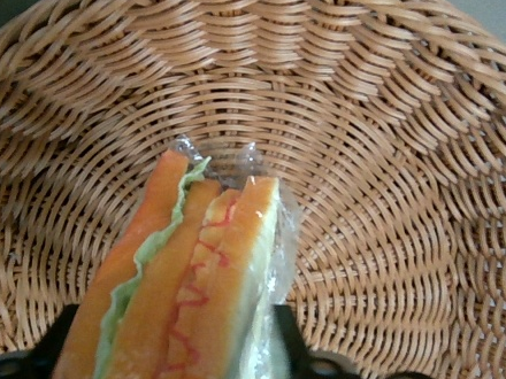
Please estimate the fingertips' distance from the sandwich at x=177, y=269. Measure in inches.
Looks like 1.7 inches.
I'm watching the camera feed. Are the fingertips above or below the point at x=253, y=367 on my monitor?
The fingertips appear above the point at x=253, y=367 in the frame.
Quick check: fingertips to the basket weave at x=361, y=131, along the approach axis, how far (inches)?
That'd be 2.0 inches.
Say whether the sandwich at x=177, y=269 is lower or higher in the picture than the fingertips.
The sandwich at x=177, y=269 is higher in the picture.
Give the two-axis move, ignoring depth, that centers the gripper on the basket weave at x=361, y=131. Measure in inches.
That's 3.1 inches right and 2.7 inches up.
